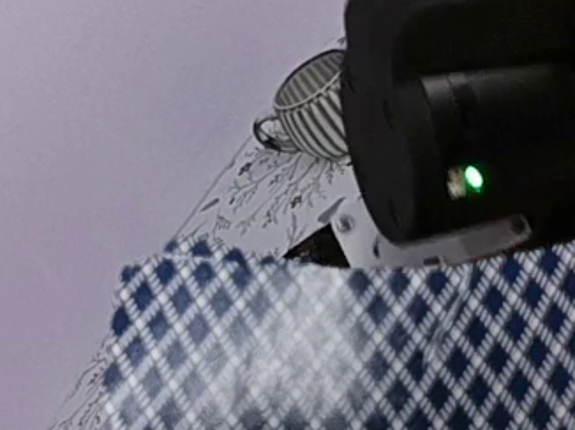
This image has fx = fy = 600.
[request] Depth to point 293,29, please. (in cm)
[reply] 75.0
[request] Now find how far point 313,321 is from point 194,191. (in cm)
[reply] 64.3
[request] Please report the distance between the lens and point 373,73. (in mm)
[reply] 144
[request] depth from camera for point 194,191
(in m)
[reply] 0.693
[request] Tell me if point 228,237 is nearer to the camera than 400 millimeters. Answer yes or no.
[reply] No.
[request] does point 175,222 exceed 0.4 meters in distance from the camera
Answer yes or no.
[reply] Yes.
